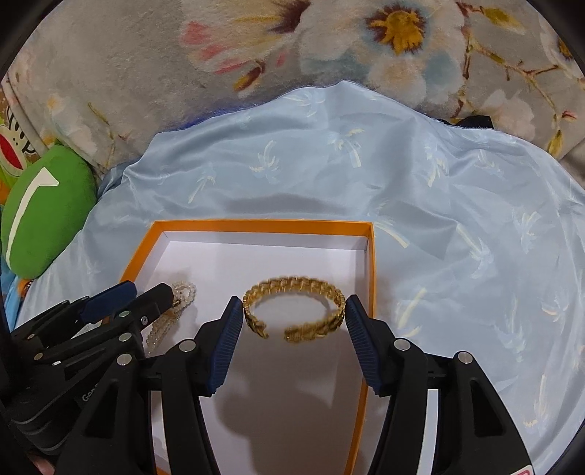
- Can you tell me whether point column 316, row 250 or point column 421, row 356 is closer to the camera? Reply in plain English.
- Point column 421, row 356, I think.
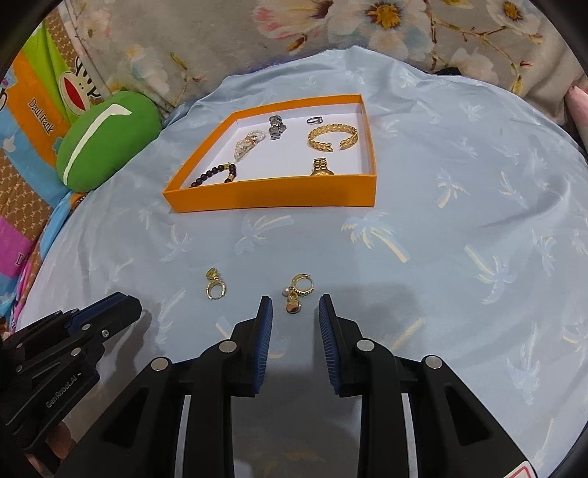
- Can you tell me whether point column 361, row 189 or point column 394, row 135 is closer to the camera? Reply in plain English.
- Point column 361, row 189, I think.
